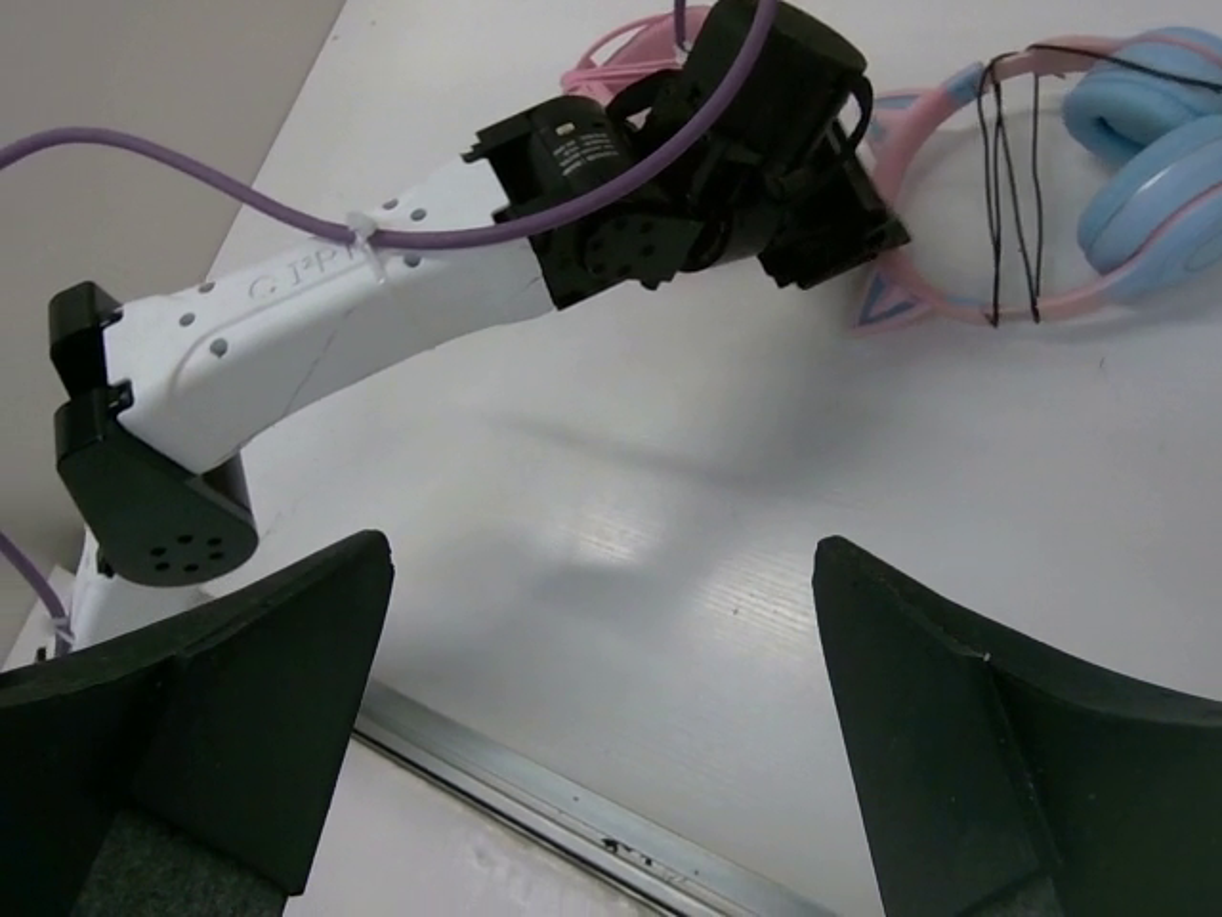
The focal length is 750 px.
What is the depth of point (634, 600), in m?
0.50
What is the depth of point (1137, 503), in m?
0.41
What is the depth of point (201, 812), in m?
0.08
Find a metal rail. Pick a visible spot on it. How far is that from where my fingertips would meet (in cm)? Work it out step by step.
Where the fingertips would meet: pixel (598, 549), depth ≈ 14.9 cm
Metal rail: pixel (573, 812), depth ≈ 47.6 cm
Forward = object depth - fingertip depth = 47.6 - 14.9 = 32.7 cm
Right of the fingertips ≈ -2.9 cm
Down from the fingertips ≈ 21.1 cm
Straight-line distance = sqrt(forward^2 + right^2 + down^2) = sqrt(32.7^2 + (-2.9)^2 + 21.1^2) = 39.0 cm
